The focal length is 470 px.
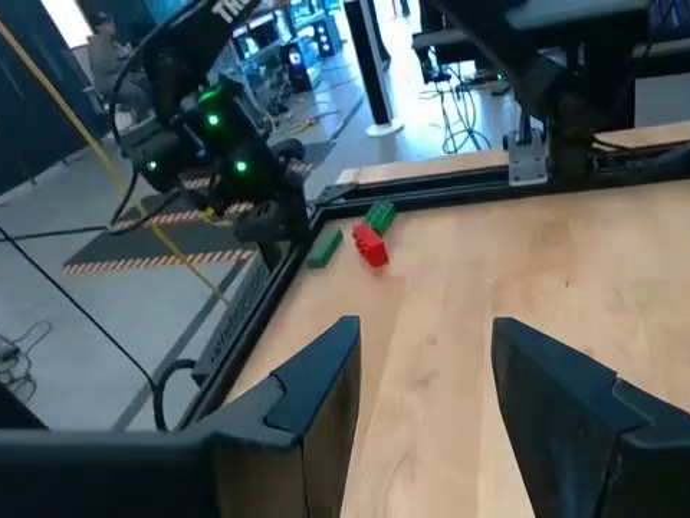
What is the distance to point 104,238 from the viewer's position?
3.320 meters

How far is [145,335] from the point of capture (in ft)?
7.147

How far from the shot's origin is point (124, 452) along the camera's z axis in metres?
0.037

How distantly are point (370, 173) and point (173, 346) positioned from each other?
5.052 feet

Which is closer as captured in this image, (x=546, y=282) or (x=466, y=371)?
(x=466, y=371)

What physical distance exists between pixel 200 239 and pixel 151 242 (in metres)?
0.379

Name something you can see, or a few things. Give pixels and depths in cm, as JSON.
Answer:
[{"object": "red block", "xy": [371, 246], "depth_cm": 57.2}]

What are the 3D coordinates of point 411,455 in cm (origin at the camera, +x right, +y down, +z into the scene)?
(5.3, 15.4, 35.9)

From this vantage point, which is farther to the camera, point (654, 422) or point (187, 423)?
point (187, 423)

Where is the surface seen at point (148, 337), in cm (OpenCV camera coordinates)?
(-87.3, 35.1, 215.9)

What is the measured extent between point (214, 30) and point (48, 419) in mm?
1954

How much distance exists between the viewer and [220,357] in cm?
50.2

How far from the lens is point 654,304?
0.403 metres

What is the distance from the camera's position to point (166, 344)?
2.078 meters

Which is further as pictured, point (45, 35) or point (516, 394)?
point (45, 35)

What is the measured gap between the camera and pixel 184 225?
3.120 meters

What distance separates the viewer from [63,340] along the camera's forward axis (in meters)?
2.369

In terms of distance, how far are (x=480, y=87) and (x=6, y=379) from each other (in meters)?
3.562
